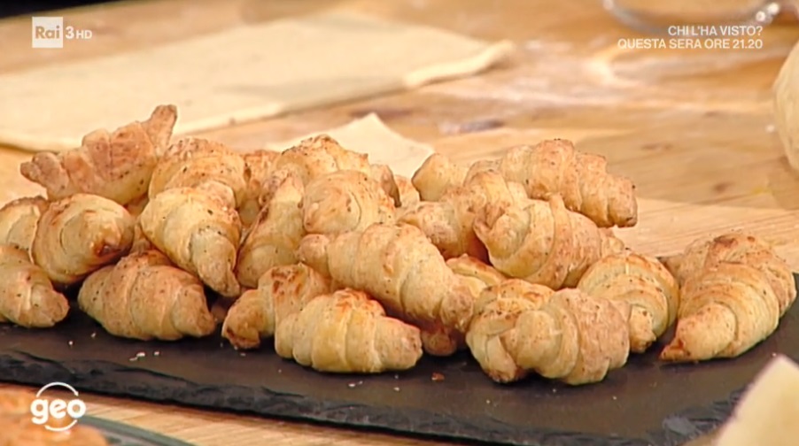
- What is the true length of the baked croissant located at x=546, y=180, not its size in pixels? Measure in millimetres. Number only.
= 90
